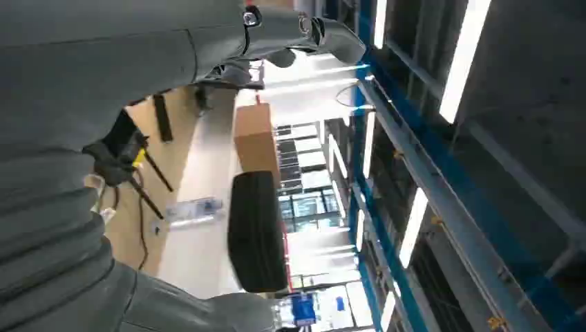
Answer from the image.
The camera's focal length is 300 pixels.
[INFO] depth margin the spot at (229, 281) over the spot at (251, 268): 0.11 metres.
[INFO] the spot at (229, 281) to the spot at (251, 268) straight line: 0.15 metres.
